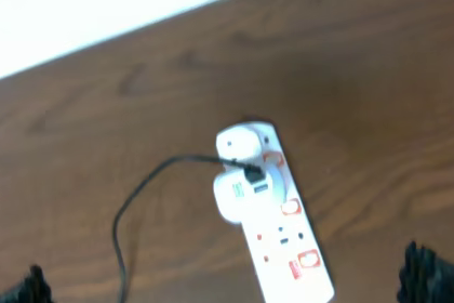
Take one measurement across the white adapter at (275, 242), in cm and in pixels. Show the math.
Physical size ≈ 6.5 cm
Edge pixels: (251, 252), (312, 229)
Apparent size = √((312 − 251)² + (252 − 229)²) = 65 px
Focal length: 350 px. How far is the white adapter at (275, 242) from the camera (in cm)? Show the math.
Distance from the camera = focal length × physical size ÷ apparent size = 350 × 6.5 ÷ 65 = 35.0 cm
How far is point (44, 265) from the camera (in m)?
0.417
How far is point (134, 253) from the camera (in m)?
0.401
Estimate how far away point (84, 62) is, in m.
0.504
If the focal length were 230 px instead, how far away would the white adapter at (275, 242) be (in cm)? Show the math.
Distance from the camera = focal length × physical size ÷ apparent size = 230 × 6.5 ÷ 65 = 23.0 cm
